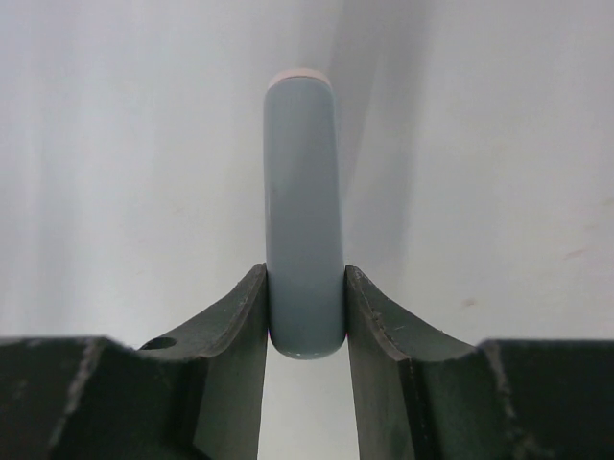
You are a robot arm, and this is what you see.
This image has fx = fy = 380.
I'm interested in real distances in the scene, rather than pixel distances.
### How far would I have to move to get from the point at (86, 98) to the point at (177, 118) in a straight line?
106 mm

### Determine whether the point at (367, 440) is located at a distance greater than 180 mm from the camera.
nope

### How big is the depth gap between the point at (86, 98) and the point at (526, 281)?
132 mm

